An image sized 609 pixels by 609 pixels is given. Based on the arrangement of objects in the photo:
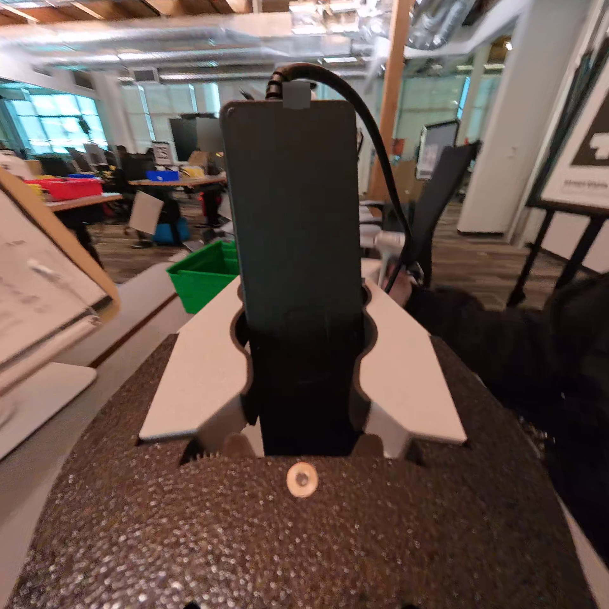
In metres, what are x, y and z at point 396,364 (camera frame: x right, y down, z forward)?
(0.029, 0.019, 0.080)

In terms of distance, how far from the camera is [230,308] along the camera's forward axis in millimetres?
106

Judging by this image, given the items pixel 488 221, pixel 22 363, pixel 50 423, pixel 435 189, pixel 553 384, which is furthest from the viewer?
pixel 488 221

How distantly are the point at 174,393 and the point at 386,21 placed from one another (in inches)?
215.26

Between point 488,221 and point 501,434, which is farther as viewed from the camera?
point 488,221

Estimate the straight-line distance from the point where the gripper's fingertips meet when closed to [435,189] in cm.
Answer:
137.8

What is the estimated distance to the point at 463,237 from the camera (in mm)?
3728

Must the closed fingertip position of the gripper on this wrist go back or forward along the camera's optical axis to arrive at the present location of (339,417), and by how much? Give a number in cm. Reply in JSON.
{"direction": "back", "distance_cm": 4.3}

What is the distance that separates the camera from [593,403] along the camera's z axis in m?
0.295

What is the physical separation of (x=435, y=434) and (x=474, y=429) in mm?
10

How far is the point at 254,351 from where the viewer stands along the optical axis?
0.328 feet

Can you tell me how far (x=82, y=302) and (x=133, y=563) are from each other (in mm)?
395

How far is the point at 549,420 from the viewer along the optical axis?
0.356 m

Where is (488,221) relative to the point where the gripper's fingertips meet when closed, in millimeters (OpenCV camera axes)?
(2608, -1163, 3461)

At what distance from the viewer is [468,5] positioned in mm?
3043

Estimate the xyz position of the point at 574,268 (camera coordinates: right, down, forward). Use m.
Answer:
(0.638, -0.085, 0.604)

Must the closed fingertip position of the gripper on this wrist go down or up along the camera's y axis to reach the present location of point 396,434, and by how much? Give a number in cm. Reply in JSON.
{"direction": "down", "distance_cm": 4.7}

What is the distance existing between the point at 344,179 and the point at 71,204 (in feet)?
6.951

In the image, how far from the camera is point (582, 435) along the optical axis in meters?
0.299

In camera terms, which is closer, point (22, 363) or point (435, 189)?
point (22, 363)

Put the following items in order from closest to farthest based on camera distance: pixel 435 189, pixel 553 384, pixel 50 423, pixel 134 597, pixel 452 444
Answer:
pixel 134 597
pixel 452 444
pixel 50 423
pixel 553 384
pixel 435 189

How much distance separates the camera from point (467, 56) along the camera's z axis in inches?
155.83

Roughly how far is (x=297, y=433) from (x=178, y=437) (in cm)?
6.1

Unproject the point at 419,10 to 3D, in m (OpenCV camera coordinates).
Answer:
(1.279, -3.266, 2.843)

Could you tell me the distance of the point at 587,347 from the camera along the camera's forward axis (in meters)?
0.323

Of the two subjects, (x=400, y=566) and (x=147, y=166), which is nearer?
(x=400, y=566)

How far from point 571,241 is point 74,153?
6.986 metres
